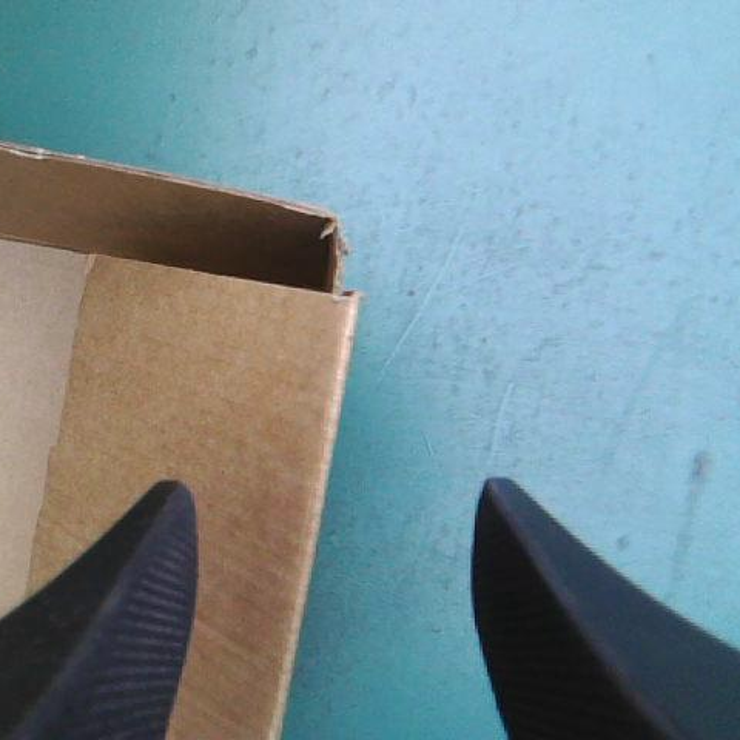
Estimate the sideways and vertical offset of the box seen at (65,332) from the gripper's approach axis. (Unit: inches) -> Left by 3.7in / down by 1.0in
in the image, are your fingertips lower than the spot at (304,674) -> No
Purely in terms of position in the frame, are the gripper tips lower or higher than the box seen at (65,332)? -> Lower
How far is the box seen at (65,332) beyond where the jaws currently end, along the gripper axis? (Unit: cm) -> About 15.8cm
